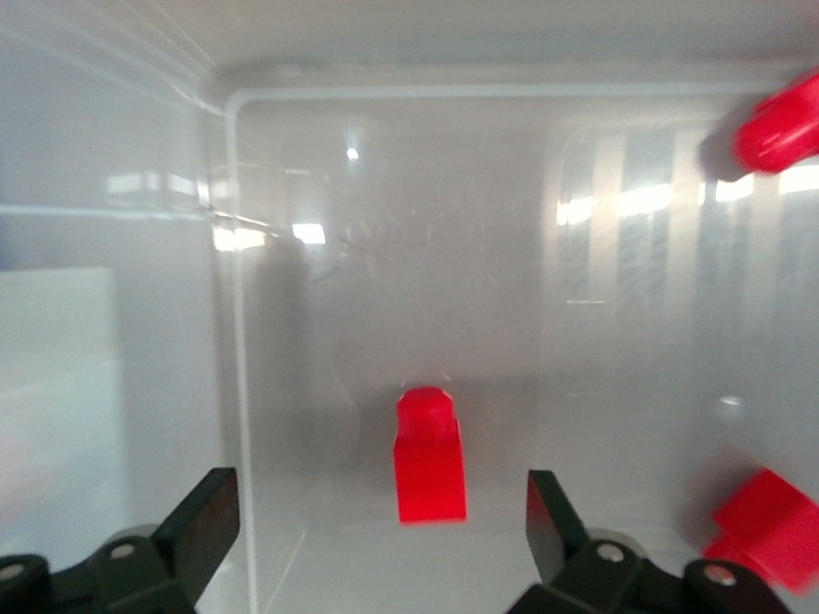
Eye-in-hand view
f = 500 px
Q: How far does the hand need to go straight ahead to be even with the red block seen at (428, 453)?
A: 5 centimetres
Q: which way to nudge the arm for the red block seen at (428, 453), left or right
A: right
